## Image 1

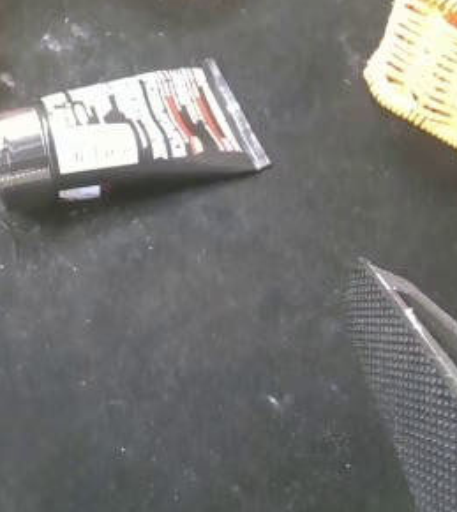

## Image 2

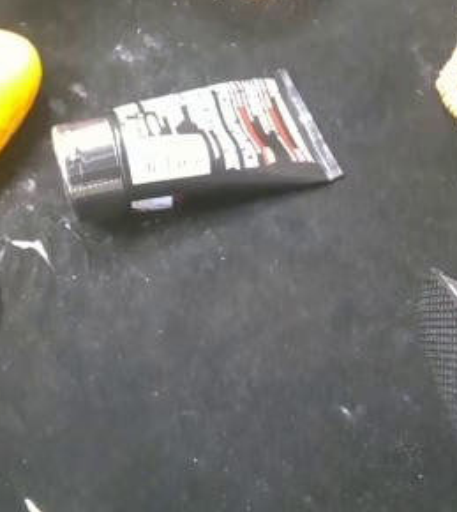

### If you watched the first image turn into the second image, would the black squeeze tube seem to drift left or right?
right

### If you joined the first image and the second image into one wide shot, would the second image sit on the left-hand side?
yes

